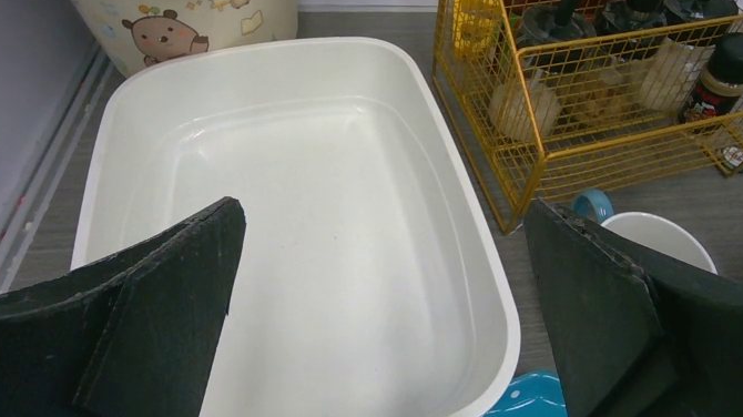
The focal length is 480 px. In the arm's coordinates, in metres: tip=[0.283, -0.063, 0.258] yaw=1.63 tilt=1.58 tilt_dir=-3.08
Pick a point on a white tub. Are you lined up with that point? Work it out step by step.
White tub: at (295, 126)
Where the gripper would land if lowered straight down: (380, 405)
Error right in the picture ≈ -0.093 m
Error up in the picture ≈ 0.258 m
Picture right, in the arm's axes = (cos(yaw), sin(yaw)) = (cos(1.63), sin(1.63)) = (-0.059, 0.998)
Picture up, in the arm's axes = (-sin(yaw), cos(yaw)) = (-0.998, -0.059)
Move = error right × picture right + error up × picture up = -0.093 × (-0.059, 0.998) + 0.258 × (-0.998, -0.059) = (-0.252, -0.108) m
Target = tip + move = (0.283, -0.063) + (-0.252, -0.108) = (0.031, -0.171) m
Length of the move = √((-0.252)² + (-0.108)²) = 0.274 m
Lined up (within 0.02 m)? 0.274 ≥ 0.02, so no
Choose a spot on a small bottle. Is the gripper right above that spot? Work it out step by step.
Small bottle: at (742, 54)
Where the gripper would land if lowered straight down: (380, 405)
Error right in the picture ≈ 0.283 m
Error up in the picture ≈ 0.223 m
Picture right, in the arm's axes = (cos(yaw), sin(yaw)) = (cos(1.63), sin(1.63)) = (-0.059, 0.998)
Picture up, in the arm's axes = (-sin(yaw), cos(yaw)) = (-0.998, -0.059)
Move = error right × picture right + error up × picture up = 0.283 × (-0.059, 0.998) + 0.223 × (-0.998, -0.059) = (-0.239, 0.269) m
Target = tip + move = (0.283, -0.063) + (-0.239, 0.269) = (0.044, 0.206) m
Length of the move = √((-0.239)² + 0.269²) = 0.360 m
Lined up (within 0.02 m)? 0.360 ≥ 0.02, so no
